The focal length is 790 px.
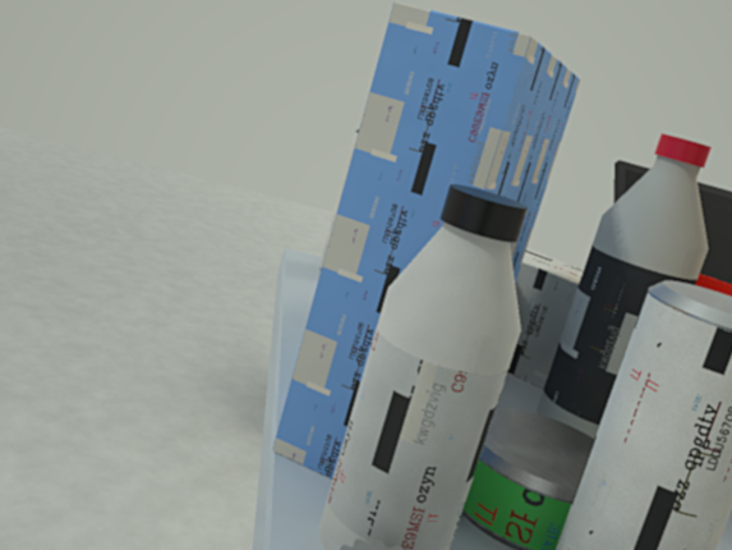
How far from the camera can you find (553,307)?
0.556 m

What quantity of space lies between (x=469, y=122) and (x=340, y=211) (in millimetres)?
69

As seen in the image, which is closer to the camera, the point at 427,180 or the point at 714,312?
the point at 714,312

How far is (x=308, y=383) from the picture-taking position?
0.361 metres

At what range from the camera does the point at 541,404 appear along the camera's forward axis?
51.4 cm

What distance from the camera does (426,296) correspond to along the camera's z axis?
0.281 metres

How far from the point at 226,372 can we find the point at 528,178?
6.268 ft

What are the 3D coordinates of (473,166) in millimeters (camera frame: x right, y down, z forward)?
(44, -44, 320)

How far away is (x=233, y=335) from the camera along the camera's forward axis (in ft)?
8.257

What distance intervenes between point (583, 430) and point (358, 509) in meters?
0.231

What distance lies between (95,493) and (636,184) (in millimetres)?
1342

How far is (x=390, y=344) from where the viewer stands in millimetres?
288

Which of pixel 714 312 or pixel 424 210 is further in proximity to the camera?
pixel 424 210

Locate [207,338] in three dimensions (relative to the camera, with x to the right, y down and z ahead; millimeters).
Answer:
(-485, 192, 2438)

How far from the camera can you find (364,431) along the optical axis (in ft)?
0.973

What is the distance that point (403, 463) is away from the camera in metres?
0.288

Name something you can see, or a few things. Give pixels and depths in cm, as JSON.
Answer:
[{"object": "can", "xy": [670, 454], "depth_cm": 27.6}, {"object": "bottle", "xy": [431, 385], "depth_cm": 28.1}]
